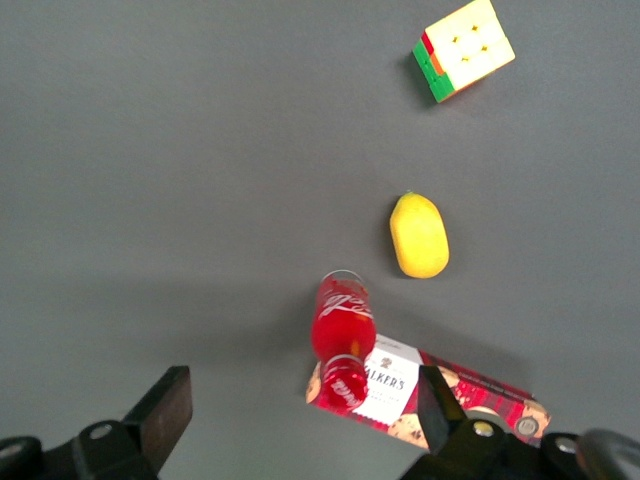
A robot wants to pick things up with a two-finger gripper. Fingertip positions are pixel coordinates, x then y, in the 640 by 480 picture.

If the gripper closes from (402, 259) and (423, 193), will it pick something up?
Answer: No

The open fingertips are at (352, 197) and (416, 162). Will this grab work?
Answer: No

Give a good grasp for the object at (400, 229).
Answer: [[381, 241], [447, 225]]

